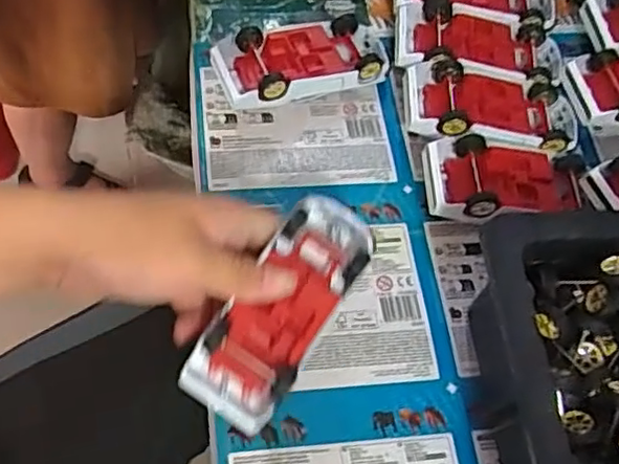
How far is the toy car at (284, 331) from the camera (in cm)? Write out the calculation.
Endpoints: (350, 209), (211, 412)
True size ≈ 13.8 cm
Size in the image = √((350 - 211)² + (412 - 209)²) = 246 px
Focal length ≈ 660 px
Depth = focal length · true size / size in the image = 660 · 13.8 / 246 = 37.0 cm
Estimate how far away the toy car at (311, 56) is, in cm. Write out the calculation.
Endpoints: (217, 76), (378, 39)
True size ≈ 12.2 cm
Size in the image = √((378 - 217)² + (76 - 39)²) = 165 px
Depth = focal length · true size / size in the image = 660 · 12.2 / 165 = 48.8 cm
